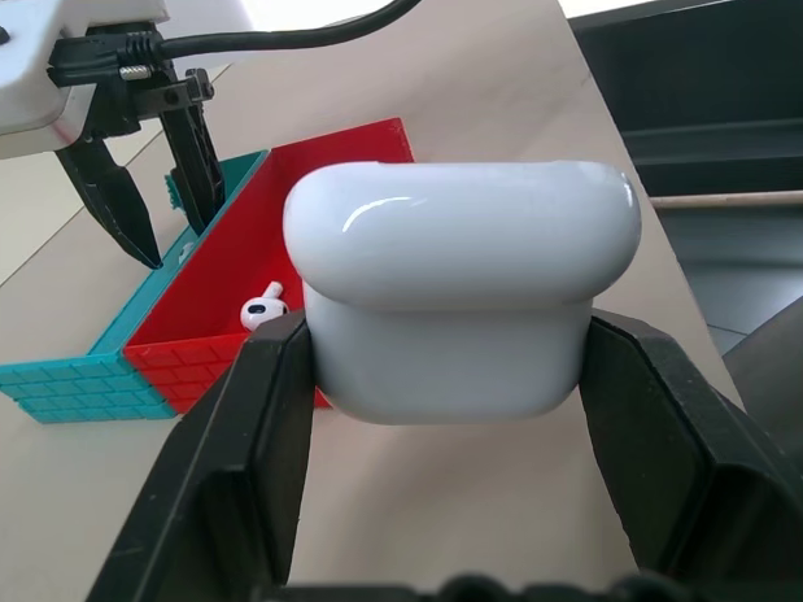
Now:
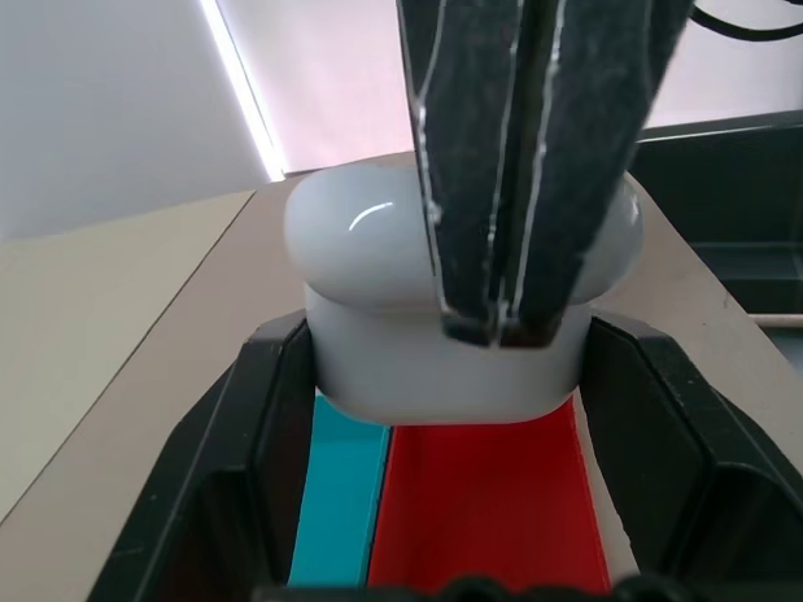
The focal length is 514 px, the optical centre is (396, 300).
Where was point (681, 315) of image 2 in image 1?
[545, 92]
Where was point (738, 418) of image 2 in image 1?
on the gripper
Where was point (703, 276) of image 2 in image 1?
[580, 63]
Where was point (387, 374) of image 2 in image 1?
moved
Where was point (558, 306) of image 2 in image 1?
on the gripper
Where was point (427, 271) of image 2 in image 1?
moved
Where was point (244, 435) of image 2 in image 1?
on the gripper
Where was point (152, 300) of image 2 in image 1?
[126, 147]
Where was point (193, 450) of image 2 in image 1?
on the gripper
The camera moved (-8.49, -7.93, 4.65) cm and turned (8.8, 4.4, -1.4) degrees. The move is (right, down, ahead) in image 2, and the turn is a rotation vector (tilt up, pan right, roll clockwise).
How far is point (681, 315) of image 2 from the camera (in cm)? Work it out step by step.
In image 1: (545, 92)
Lens distortion: small
With the camera's turn undone = (545, 92) rotated by (-8.8, -4.4, 1.4) degrees = (501, 185)
Shift in x = 501 - 681 = -180 px
Pixels from centre = 501 - 396 = 105 px
Depth = (focal length * move right - pixels from centre * move ahead) / shift = (514 * (-8.49) - 105 * 4.65) / (-180) = (-4363.86 - 488.25) / (-180) = -4852.11 / (-180) = 27.0 cm
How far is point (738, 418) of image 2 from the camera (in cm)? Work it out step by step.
In image 1: it moves with the camera, so can't triangulate
Depth by eye: about 6.5 cm
